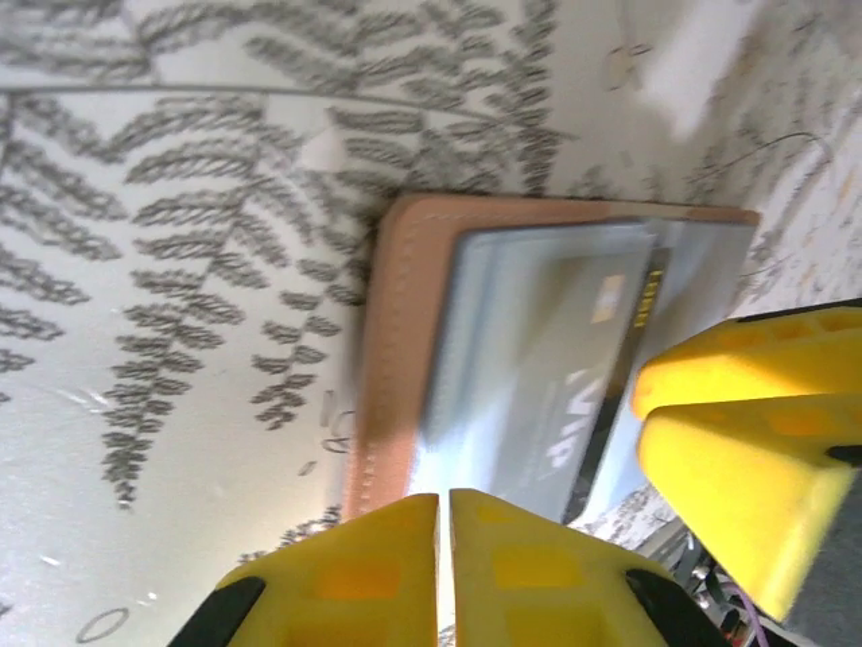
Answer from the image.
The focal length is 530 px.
Prompt: How far must the fingertips go to be at the dark card at (593,364)?
[A] 87 mm [B] 57 mm
Response: [B] 57 mm

